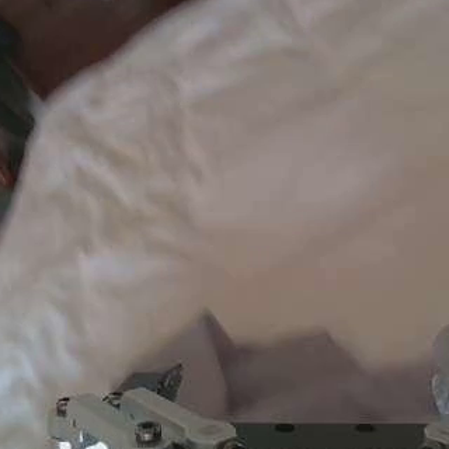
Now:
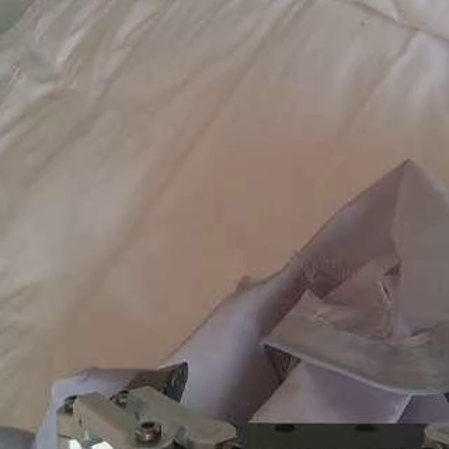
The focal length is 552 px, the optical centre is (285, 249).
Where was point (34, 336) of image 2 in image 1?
[227, 277]
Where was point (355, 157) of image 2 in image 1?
out of view
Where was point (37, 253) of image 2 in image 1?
[247, 201]
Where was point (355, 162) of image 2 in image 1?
out of view
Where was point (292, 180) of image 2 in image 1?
out of view
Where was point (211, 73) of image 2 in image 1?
out of view
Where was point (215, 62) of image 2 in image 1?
out of view
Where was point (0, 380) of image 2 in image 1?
[185, 303]
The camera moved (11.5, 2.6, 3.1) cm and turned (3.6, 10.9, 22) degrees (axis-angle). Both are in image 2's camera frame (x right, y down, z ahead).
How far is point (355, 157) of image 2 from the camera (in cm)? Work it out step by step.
Match in image 1: out of view, so can't triangulate
Estimated depth ~ 41.9 cm
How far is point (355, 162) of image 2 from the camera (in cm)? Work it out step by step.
Match in image 1: out of view, so can't triangulate
Estimated depth ~ 41.8 cm
